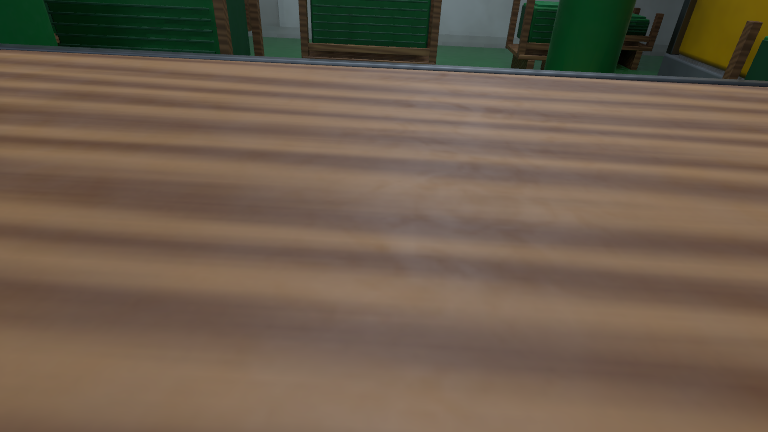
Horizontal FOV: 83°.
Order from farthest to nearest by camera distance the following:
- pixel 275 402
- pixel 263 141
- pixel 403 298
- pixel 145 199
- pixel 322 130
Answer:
1. pixel 322 130
2. pixel 263 141
3. pixel 145 199
4. pixel 403 298
5. pixel 275 402

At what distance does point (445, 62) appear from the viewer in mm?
4245

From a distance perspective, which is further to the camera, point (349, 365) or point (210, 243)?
point (210, 243)

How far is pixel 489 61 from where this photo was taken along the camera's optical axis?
436.5 centimetres

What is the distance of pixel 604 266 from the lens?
0.662 ft

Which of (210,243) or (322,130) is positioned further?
(322,130)

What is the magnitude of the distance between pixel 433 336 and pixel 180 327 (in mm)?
93

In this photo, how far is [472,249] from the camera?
0.209 meters

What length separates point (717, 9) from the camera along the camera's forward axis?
2723 millimetres

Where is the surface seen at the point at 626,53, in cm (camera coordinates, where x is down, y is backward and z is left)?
(-163.3, -436.5, -243.6)

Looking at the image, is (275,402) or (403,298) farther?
(403,298)

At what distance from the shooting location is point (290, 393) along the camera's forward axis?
138 mm

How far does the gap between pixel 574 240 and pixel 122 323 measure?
0.668 feet

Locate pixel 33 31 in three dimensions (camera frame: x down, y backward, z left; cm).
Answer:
(-78.5, -184.9, 149.1)

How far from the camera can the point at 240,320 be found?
16.4cm

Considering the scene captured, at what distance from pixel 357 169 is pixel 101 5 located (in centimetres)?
270.8

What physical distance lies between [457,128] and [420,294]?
0.682 ft

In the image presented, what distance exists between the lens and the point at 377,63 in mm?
540

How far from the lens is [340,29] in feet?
10.365

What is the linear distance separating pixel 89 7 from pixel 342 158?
8.952 feet

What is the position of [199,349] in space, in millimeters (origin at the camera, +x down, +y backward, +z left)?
(47, -152, 64)

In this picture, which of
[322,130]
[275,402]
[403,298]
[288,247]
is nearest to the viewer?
[275,402]

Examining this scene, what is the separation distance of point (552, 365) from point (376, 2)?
3298 mm
